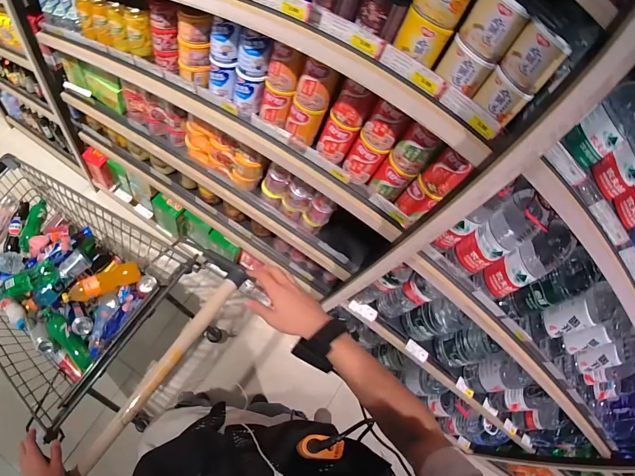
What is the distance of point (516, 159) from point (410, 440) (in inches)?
14.70

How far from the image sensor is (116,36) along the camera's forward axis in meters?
0.654

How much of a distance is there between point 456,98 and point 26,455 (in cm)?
82.1

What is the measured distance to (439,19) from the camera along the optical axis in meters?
0.383

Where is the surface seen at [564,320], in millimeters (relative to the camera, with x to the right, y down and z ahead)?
(558, 155, 634)

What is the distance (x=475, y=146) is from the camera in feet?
1.517

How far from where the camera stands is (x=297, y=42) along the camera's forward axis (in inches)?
18.94

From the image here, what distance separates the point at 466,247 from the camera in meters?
0.684

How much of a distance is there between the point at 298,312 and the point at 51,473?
449 mm

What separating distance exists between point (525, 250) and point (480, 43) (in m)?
0.409

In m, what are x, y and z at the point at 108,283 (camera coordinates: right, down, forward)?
(-0.585, 0.124, 0.883)

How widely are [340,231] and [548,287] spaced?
55.1 centimetres

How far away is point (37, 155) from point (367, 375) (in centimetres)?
191.6

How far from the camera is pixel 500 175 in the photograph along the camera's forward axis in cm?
41.8

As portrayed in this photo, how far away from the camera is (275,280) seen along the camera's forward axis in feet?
1.812

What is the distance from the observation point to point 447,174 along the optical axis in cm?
57.9

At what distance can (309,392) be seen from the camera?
1.397 metres

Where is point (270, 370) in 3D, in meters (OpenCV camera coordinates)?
(-0.181, 0.548, 1.407)
